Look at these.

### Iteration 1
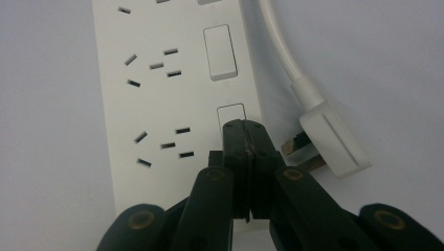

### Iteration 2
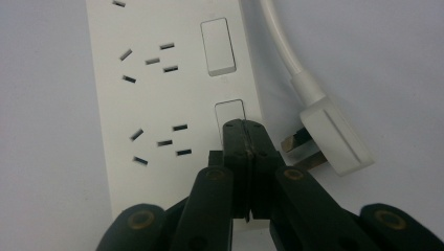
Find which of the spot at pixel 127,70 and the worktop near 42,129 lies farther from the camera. The worktop near 42,129
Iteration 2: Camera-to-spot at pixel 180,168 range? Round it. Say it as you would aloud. Eleven centimetres
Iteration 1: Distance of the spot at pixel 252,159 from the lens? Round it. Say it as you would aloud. Seven centimetres
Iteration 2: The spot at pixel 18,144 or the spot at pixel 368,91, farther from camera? The spot at pixel 18,144
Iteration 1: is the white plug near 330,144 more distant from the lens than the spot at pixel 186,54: No
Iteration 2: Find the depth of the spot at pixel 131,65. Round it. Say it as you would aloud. Twelve centimetres
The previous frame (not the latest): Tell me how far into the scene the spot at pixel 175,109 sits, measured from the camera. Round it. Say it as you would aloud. Twelve centimetres
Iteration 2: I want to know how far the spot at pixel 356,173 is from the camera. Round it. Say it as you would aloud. Thirteen centimetres
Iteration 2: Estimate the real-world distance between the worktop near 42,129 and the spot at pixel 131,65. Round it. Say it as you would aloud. Nine centimetres
